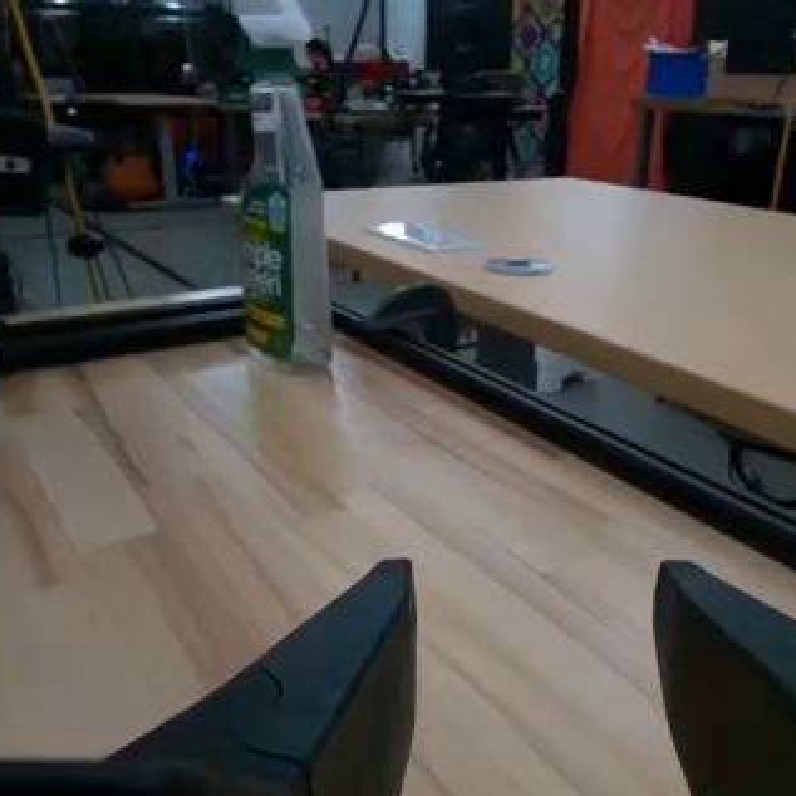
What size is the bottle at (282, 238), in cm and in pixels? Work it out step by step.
Real span ≈ 20.9 cm
Edge pixels: (271, 78), (291, 364)
Span in the image = √((291 − 271)² + (364 − 78)²) = 287 px
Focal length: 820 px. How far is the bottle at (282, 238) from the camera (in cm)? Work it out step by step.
Distance = focal length × real span ÷ span in the image = 820 × 20.9 ÷ 287 = 59.7 cm
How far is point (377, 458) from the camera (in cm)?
52.2
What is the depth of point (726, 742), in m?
0.08
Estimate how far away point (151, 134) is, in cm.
467.4
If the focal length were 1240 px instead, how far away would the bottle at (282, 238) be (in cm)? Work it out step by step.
Distance = focal length × real span ÷ span in the image = 1240 × 20.9 ÷ 287 = 90.3 cm
